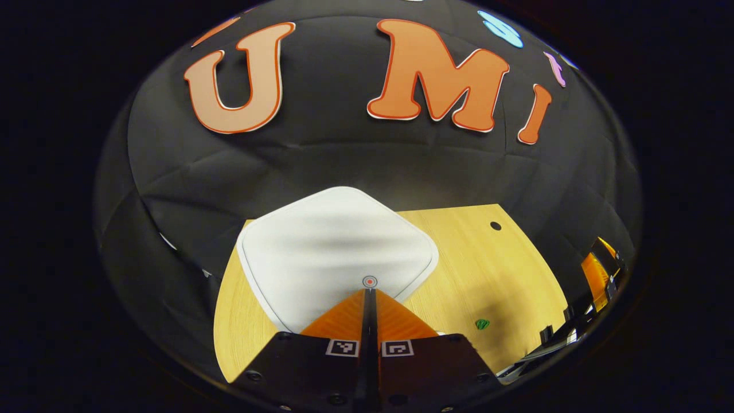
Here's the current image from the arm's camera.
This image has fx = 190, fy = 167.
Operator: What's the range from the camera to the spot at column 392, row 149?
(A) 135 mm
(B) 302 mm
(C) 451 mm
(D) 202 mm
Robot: C
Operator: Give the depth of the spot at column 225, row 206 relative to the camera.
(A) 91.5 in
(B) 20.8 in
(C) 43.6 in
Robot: B
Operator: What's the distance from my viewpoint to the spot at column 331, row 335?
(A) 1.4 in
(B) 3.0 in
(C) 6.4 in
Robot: B
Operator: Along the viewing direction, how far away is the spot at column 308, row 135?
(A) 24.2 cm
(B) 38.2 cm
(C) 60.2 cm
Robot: B
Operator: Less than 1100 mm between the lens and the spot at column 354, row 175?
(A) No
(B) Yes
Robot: B
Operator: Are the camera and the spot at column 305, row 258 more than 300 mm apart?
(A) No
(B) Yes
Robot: A
